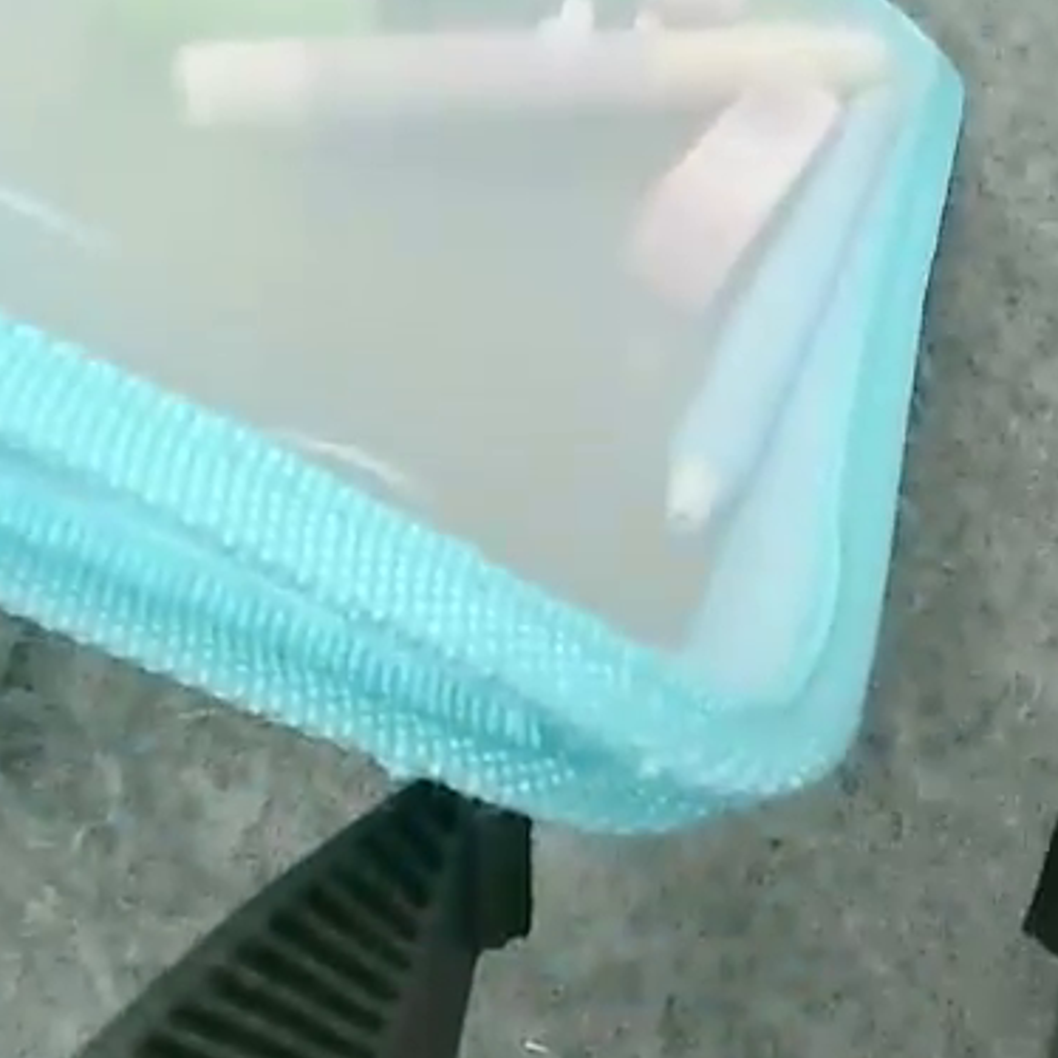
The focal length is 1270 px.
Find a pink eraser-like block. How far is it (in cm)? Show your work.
Location: (717, 199)
Edge pixels: (688, 153), (773, 214)
Apparent span = sqrt((773 - 688)^2 + (214 - 153)^2) = 105 px
Real span: about 2.0 cm
Distance from the camera = focal length * real span / apparent span = 1270 * 2.0 / 105 = 24.2 cm
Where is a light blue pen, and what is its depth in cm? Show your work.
Location: (768, 298)
Edge pixels: (742, 292), (817, 325)
Apparent span = sqrt((817 - 742)^2 + (325 - 292)^2) = 82 px
Real span: about 1.5 cm
Distance from the camera = focal length * real span / apparent span = 1270 * 1.5 / 82 = 23.2 cm
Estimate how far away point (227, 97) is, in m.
0.220
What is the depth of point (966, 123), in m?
0.266
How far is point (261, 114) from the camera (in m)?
0.221
